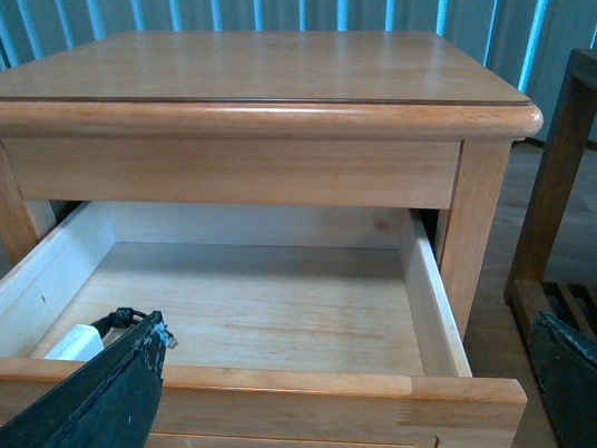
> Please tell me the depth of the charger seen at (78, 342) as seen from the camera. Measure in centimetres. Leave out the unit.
33.5
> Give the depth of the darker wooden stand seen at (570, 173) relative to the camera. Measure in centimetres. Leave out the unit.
69.0
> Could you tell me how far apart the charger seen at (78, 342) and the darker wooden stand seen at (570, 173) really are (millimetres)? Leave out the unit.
714
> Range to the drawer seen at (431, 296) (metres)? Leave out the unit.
0.333
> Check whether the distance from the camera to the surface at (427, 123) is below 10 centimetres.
nope
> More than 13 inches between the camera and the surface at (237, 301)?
yep
